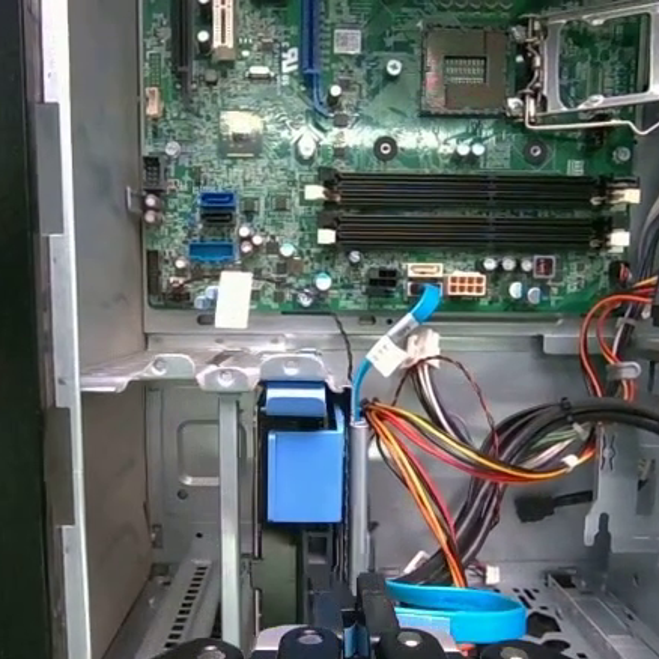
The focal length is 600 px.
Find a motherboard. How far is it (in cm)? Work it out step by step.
Location: (339, 151)
Edges: (143, 157), (632, 157)
Span in the image = 632 − 143 = 489 px
Real span ≈ 24.0 cm
Distance = focal length × real span ÷ span in the image = 600 × 24.0 ÷ 489 = 29.4 cm
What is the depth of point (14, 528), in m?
0.15
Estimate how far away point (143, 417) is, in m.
0.31
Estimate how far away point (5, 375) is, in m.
0.15
